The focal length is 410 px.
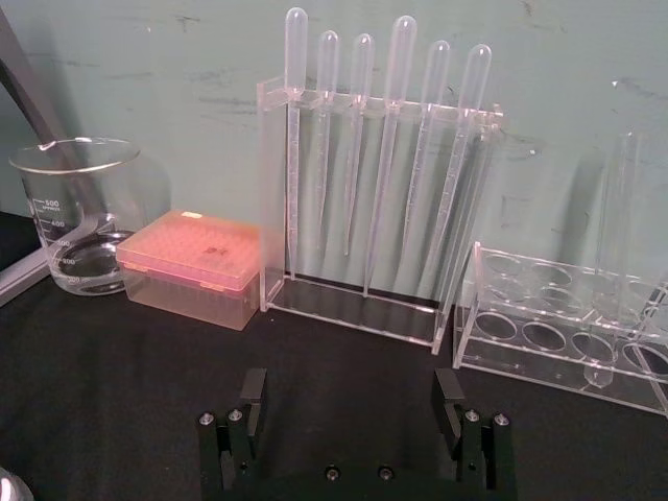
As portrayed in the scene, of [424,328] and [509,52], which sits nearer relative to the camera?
[509,52]

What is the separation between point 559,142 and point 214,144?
281mm

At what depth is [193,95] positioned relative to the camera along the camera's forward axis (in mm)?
351

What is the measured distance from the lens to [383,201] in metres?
0.345

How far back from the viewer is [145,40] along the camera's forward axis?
0.338 meters

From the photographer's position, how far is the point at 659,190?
0.957 ft

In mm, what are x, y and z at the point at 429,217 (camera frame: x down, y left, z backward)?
(-28, -82, -343)

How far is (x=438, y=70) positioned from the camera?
28.7 cm

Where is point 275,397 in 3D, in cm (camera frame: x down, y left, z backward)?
(10.0, 3.9, -28.1)

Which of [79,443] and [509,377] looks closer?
[79,443]

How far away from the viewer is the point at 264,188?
319 millimetres

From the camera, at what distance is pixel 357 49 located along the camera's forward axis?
29.0 centimetres

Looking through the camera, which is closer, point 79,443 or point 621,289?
point 79,443

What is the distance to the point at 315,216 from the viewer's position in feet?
1.216

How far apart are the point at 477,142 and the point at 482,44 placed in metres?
0.065

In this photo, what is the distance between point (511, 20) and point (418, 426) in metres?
0.273

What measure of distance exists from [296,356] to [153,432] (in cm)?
10.9

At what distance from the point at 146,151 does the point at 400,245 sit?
0.840 feet

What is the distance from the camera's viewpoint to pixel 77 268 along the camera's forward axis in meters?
0.343

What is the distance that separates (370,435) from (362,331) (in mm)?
97

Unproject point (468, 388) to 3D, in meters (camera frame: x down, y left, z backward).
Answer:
(0.100, -0.099, -0.296)
